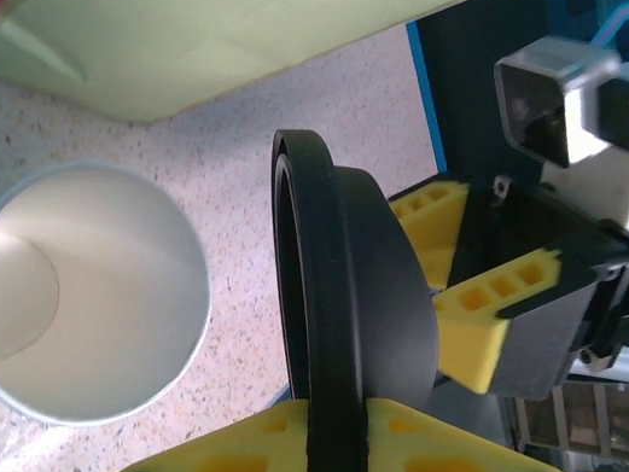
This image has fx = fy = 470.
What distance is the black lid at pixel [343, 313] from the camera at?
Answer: 75 millimetres
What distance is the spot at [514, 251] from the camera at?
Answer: 225 millimetres
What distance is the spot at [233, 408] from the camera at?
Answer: 343 millimetres
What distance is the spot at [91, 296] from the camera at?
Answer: 243 millimetres
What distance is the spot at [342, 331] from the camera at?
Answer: 74 millimetres
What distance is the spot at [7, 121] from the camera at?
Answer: 242 millimetres
